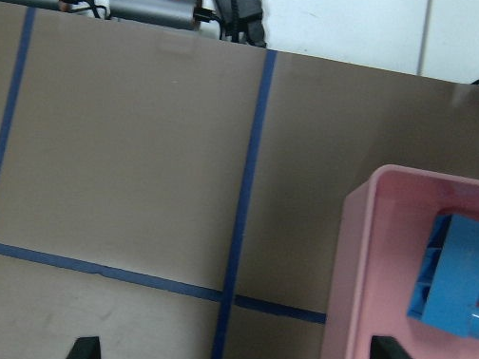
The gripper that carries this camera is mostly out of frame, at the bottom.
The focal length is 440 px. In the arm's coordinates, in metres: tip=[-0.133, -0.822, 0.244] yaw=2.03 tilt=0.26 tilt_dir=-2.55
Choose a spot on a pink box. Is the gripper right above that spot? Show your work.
Pink box: pixel (390, 212)
Where the gripper would land: (230, 286)
Offset right in the picture ≈ 0.147 m
Offset up in the picture ≈ 0.065 m
Picture right, in the arm's axes = (cos(yaw), sin(yaw)) = (cos(2.03), sin(2.03)) = (-0.443, 0.896)
Picture up, in the arm's axes = (-sin(yaw), cos(yaw)) = (-0.896, -0.443)
Move = offset right × picture right + offset up × picture up = 0.147 × (-0.443, 0.896) + 0.065 × (-0.896, -0.443) = (-0.123, 0.103) m
New position = tip + move = (-0.133, -0.822) + (-0.123, 0.103) = (-0.256, -0.719) m
Distance to move = √((-0.123)² + 0.103²) = 0.160 m
Lined up (within 0.02 m)? 0.160 ≥ 0.02, so no
